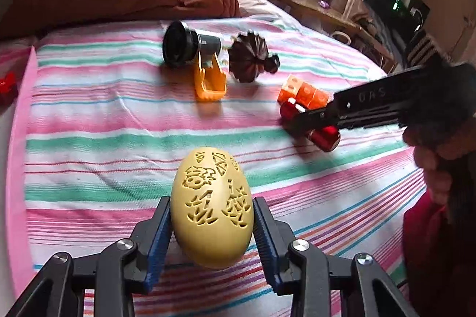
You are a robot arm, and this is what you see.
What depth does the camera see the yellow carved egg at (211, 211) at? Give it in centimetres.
Maybe 9.5 cm.

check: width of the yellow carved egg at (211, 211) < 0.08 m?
yes

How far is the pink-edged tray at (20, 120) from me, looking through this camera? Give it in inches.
It's about 5.0 in away.

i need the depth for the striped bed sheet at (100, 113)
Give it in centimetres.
About 18.0 cm from the camera.

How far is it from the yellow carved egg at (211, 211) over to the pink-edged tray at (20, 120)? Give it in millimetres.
Somewhere around 159 mm.

